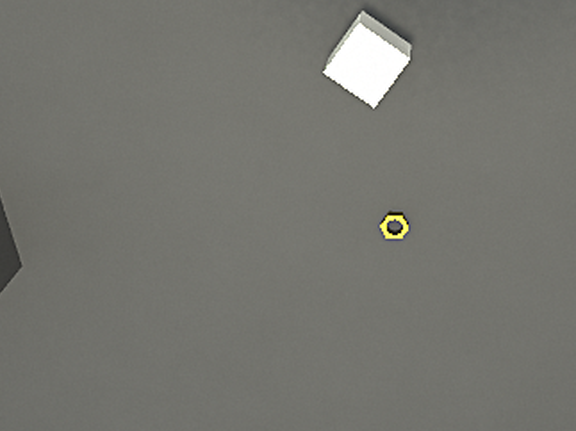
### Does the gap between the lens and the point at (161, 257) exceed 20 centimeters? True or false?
True

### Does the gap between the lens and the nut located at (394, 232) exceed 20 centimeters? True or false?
True

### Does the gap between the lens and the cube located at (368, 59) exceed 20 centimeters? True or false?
True

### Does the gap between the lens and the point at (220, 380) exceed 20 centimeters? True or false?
True

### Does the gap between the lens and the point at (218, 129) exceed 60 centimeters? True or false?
False

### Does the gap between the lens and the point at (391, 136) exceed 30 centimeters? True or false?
True

